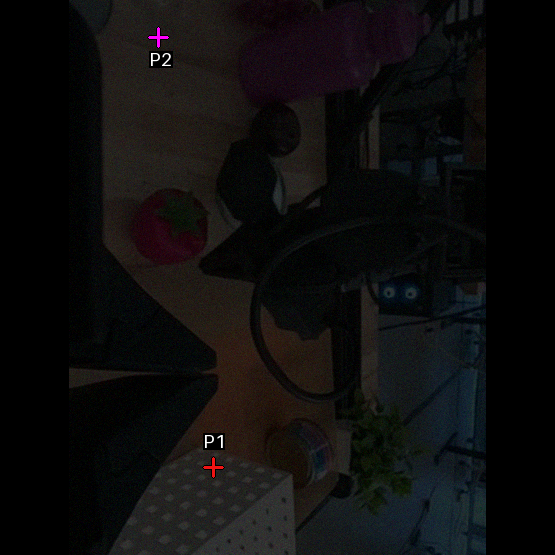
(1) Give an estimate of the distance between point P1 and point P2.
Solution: The 3D distance between point P1 and point P2 comes to 40.7 cm.
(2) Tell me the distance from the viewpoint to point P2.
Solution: The distance from the camera to point P2 comes out to 43.3 cm.
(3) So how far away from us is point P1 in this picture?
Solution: From the viewpoint of this photo, point P1 is 41.9 cm away.
